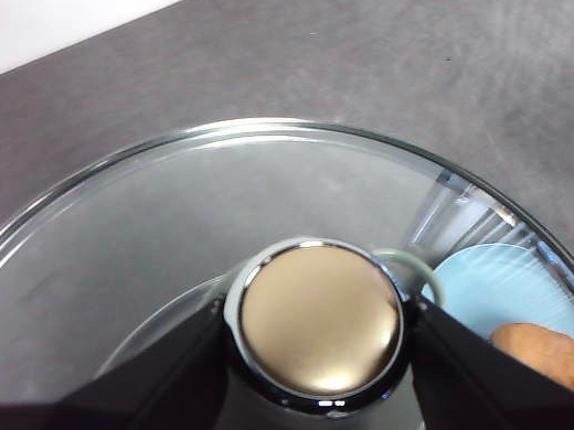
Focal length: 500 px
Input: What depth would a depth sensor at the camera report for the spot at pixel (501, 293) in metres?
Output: about 0.470 m
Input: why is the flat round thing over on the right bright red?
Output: it's not red, it's light blue
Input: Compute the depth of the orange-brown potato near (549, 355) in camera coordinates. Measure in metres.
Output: about 0.388 m
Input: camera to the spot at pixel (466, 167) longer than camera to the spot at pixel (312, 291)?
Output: yes
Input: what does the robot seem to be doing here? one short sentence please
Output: it seems to be handling a clear lid by its knob.
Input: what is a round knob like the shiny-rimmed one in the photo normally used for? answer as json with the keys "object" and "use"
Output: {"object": "knob", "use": "gripping and lifting what it's attached to"}
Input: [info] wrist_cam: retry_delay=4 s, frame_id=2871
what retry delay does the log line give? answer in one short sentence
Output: the retry delay is 4 s.
